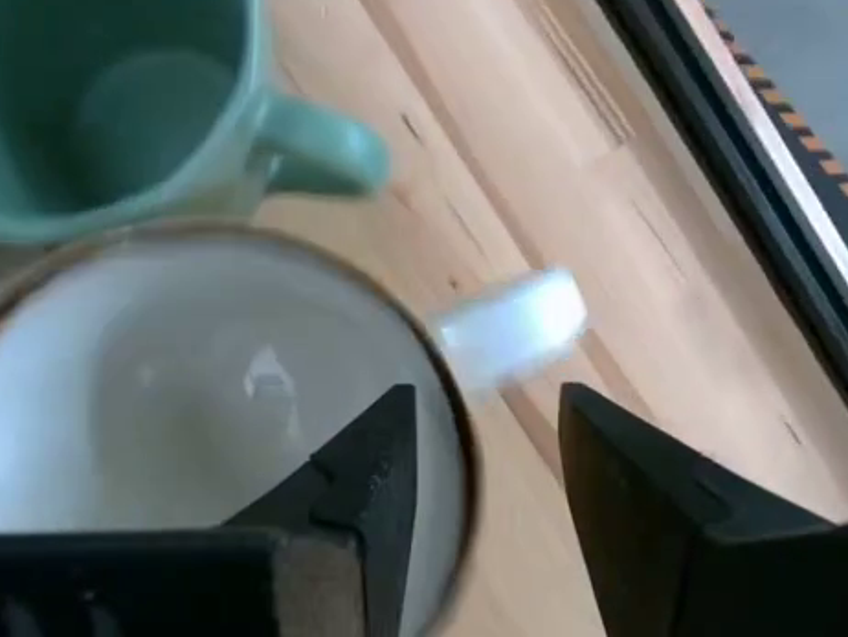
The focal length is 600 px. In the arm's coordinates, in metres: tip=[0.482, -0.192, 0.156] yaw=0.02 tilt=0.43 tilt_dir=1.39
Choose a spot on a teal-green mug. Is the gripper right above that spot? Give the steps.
Teal-green mug: pixel (57, 87)
Going straight down, the gripper lands at: (427, 372)
Gap right in the picture ≈ -0.117 m
Gap up in the picture ≈ 0.087 m
Picture right, in the arm's axes = (cos(yaw), sin(yaw)) = (cos(0.02), sin(0.02)) = (1.000, 0.020)
Picture up, in the arm's axes = (-sin(yaw), cos(yaw)) = (-0.020, 1.000)
Move = gap right · picture right + gap up · picture up = -0.117 · (1.000, 0.020) + 0.087 · (-0.020, 1.000) = (-0.119, 0.085) m
Target = tip + move = (0.482, -0.192) + (-0.119, 0.085) = (0.363, -0.107) m
Length of the move = √((-0.119)² + 0.085²) = 0.146 m
Lined up (within 0.02 m)? 0.146 ≥ 0.02, so no
